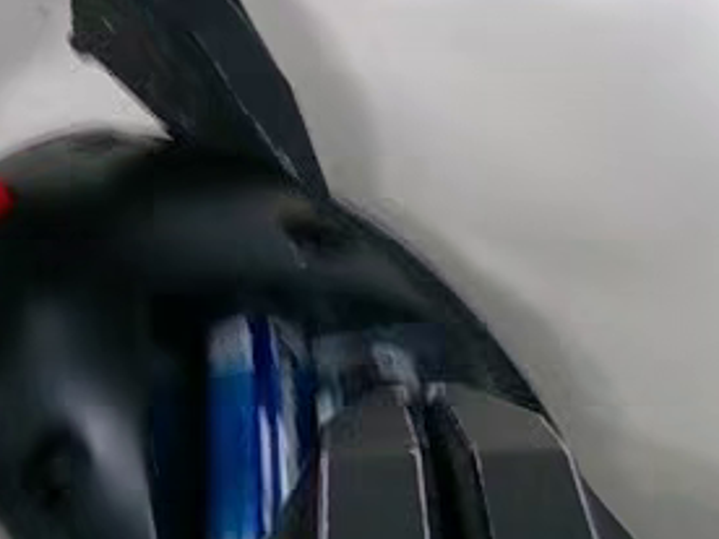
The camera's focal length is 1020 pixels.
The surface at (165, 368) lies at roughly 11.4 cm from the camera.
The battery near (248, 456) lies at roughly 10.7 cm from the camera.
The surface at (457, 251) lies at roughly 15.6 cm from the camera.
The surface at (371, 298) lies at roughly 12.0 cm from the camera.
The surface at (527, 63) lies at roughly 18.3 cm from the camera.
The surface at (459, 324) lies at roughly 12.3 cm from the camera.
